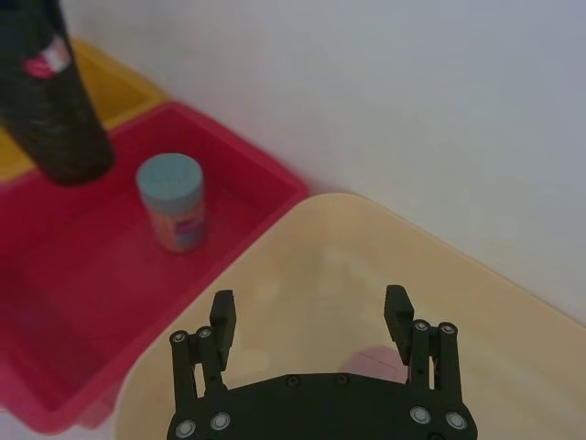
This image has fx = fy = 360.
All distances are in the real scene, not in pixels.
- range point x=239, y=156 to point x=545, y=147: 22.7 cm
- lens-to-point x=385, y=185 distance: 28.3 cm
- extra camera distance point x=239, y=156 compared to point x=68, y=73: 14.9 cm
- camera range to point x=173, y=134: 35.8 cm
- point x=538, y=31 z-depth: 17.2 cm
- distance from camera to point x=545, y=147: 19.9 cm
- Euclidean distance point x=385, y=185 to point x=374, y=134: 4.3 cm
- point x=374, y=134 depth (from camera): 26.2 cm
